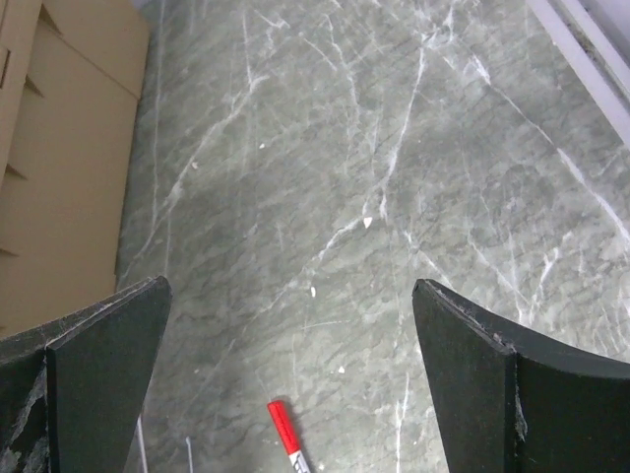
In the photo, the red marker is found to the left of the gripper.
